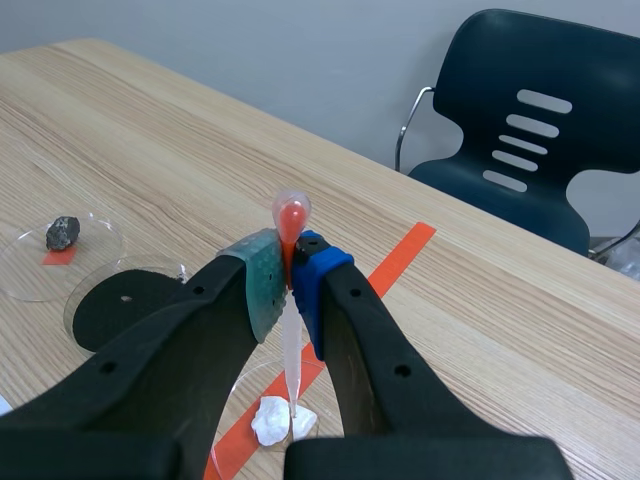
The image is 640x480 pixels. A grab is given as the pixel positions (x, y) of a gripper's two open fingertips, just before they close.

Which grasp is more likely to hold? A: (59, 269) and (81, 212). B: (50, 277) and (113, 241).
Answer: A

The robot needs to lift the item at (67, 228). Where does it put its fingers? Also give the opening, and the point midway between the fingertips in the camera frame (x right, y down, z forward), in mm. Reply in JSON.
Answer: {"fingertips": [[32, 254], [97, 224]], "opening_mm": 52, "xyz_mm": [-215, 1, 320]}

